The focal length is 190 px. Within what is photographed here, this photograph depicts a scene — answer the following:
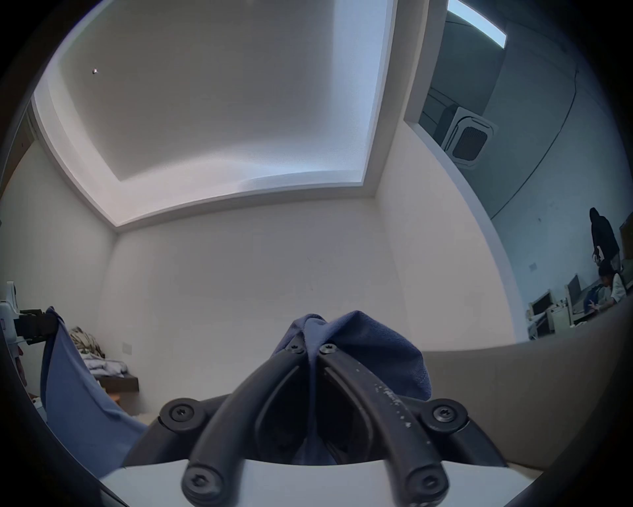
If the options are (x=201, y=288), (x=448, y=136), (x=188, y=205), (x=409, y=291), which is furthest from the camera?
(x=448, y=136)

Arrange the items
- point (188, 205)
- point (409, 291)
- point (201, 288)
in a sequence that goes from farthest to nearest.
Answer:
point (188, 205) > point (201, 288) > point (409, 291)

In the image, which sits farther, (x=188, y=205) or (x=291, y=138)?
(x=188, y=205)

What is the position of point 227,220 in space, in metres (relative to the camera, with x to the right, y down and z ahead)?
(-0.831, -0.307, 1.599)

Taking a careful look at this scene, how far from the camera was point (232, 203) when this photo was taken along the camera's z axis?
159.6 cm

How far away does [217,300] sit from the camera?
1.272 m

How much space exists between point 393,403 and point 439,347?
1.124 m

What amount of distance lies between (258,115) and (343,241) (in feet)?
3.980

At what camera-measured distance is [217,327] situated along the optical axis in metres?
1.182

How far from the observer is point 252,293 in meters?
1.306

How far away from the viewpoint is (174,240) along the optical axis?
1.508 meters

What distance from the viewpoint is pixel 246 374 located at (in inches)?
40.99

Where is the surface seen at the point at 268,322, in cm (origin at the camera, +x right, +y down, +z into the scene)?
(-33.3, 47.4, 121.3)

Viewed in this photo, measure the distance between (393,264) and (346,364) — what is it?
4.797 ft

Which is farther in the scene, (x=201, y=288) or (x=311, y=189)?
(x=311, y=189)

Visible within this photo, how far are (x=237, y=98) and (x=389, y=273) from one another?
1744mm

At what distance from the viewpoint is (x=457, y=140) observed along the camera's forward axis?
1.963 m

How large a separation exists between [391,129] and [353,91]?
0.421 m

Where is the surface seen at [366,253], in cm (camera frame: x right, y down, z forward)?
(39.1, -0.3, 144.9)

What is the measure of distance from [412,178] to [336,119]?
787 mm

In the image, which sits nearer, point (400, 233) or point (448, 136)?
point (400, 233)

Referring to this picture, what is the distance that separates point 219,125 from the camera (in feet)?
3.699

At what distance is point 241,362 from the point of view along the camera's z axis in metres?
1.080
